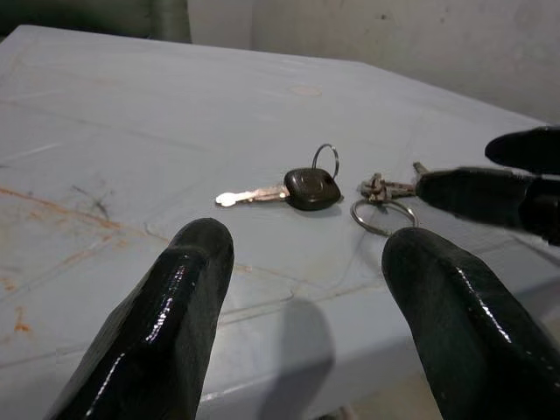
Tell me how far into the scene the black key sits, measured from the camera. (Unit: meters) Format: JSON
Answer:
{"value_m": 0.221}
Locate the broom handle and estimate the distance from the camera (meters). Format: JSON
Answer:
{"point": null, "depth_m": null}
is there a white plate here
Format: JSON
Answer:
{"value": false}
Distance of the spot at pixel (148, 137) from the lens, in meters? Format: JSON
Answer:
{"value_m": 0.274}
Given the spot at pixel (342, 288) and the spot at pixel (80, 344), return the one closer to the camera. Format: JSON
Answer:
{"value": "spot at pixel (80, 344)"}
